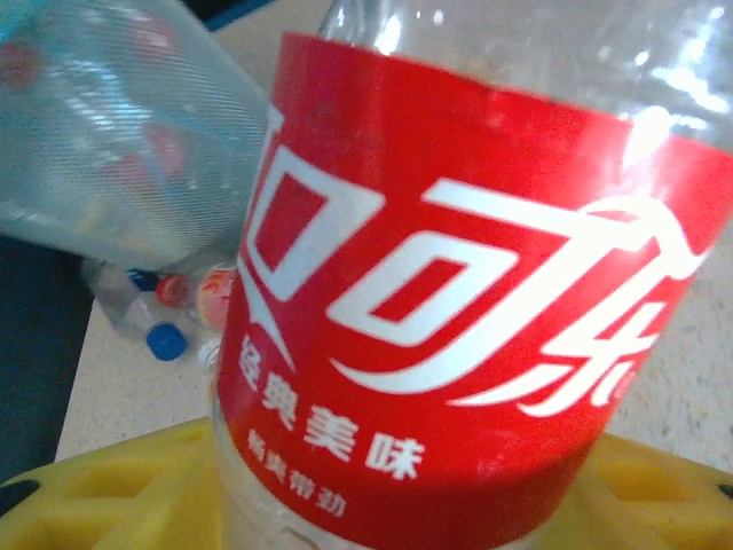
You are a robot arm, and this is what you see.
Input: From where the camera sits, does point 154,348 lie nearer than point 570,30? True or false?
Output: False
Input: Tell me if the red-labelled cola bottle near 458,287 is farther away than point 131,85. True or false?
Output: False
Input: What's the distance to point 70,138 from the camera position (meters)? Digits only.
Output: 0.268
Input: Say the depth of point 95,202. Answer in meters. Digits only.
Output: 0.304
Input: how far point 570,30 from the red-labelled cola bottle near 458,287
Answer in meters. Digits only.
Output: 0.029
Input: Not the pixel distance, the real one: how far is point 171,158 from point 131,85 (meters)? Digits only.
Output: 0.054
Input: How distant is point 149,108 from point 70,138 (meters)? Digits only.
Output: 0.053
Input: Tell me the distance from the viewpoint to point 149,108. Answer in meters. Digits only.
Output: 0.297
